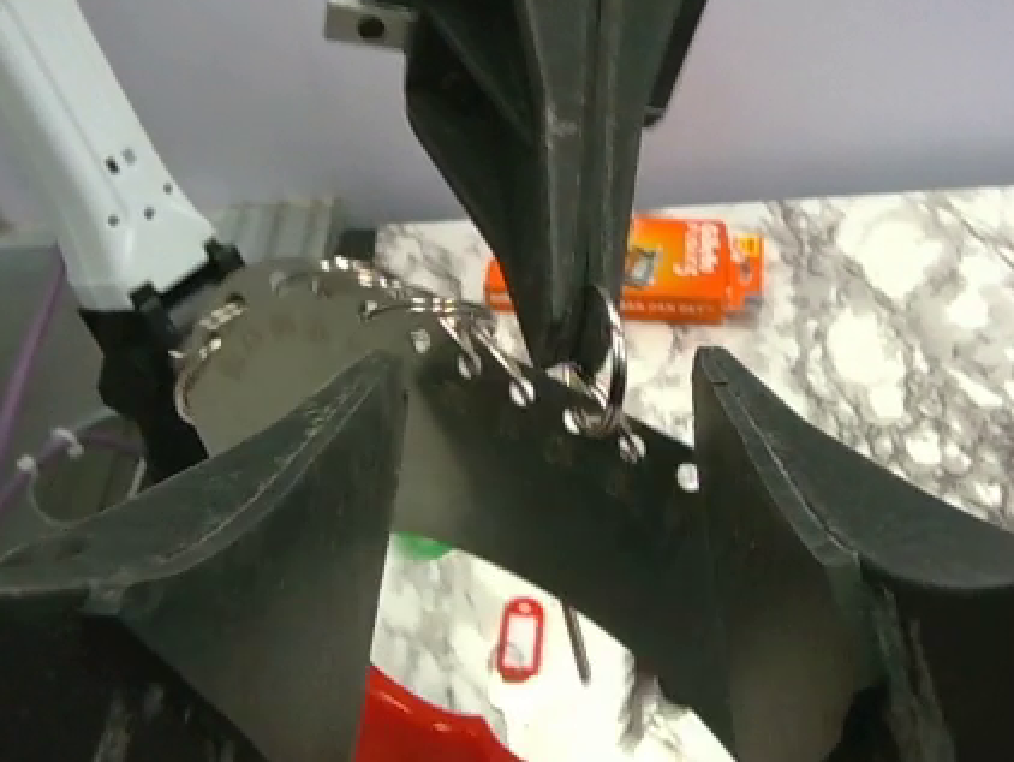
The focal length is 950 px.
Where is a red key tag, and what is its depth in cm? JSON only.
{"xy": [520, 640], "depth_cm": 48.5}
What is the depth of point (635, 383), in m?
0.640
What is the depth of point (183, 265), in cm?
49.0
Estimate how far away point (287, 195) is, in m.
0.823
